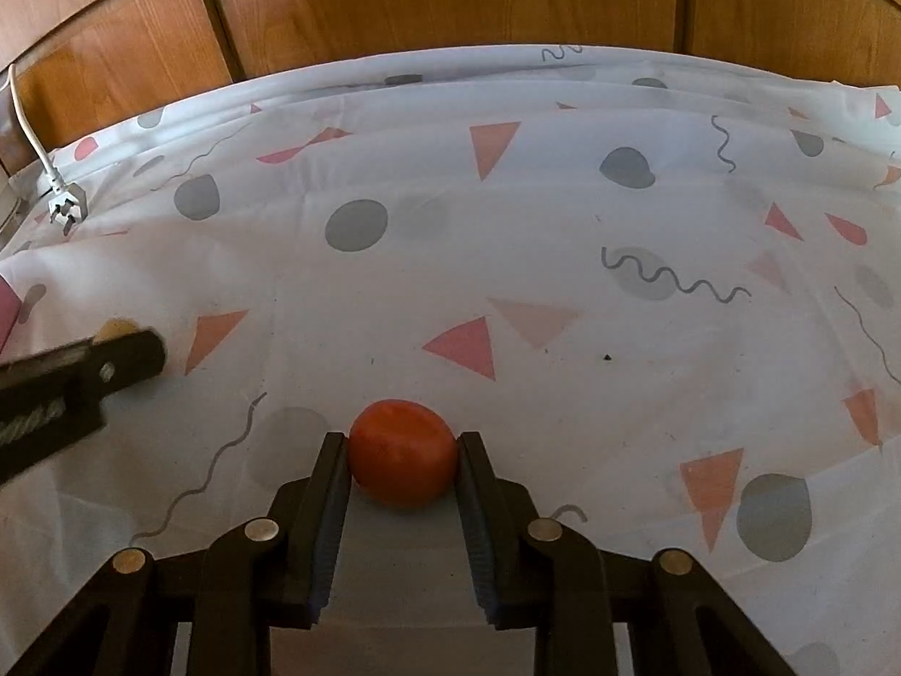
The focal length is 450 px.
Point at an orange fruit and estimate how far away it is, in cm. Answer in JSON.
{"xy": [402, 453], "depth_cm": 10.7}
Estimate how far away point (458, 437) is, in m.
0.117
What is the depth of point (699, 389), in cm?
12.2
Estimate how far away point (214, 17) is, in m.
0.286
